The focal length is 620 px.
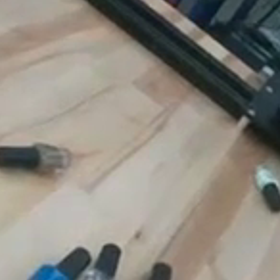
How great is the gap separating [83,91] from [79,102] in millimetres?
25

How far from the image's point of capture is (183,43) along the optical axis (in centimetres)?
83.7

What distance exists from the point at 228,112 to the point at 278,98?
0.225 feet

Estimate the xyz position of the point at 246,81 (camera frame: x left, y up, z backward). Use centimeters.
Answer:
(-14.5, 7.8, -85.2)

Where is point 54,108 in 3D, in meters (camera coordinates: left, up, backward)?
(0.078, 0.028, -0.580)

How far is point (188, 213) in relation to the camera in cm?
56.3

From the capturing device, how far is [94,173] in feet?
1.756

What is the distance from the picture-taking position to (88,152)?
55.3cm

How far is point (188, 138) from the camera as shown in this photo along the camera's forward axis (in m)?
0.672

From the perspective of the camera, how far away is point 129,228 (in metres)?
0.502

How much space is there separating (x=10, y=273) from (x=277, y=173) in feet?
1.338

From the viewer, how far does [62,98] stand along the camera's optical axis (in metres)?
0.598

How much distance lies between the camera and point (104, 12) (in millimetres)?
811

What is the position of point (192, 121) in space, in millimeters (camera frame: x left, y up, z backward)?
(-60, 19, -710)

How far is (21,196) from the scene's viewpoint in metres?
0.463
